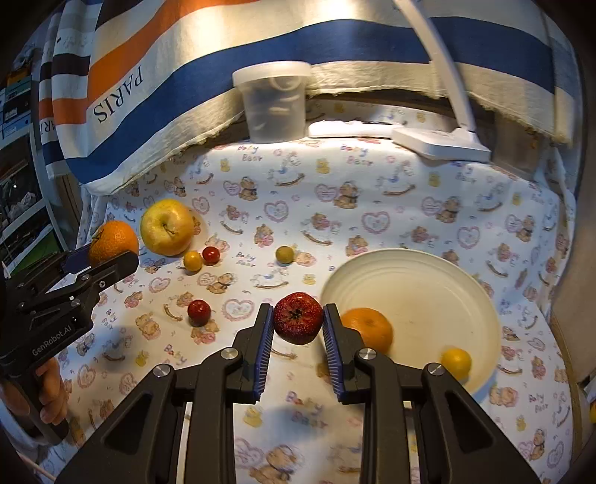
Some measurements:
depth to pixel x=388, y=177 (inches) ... 9.4
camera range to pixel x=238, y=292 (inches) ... 10.2
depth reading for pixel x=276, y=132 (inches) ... 10.4
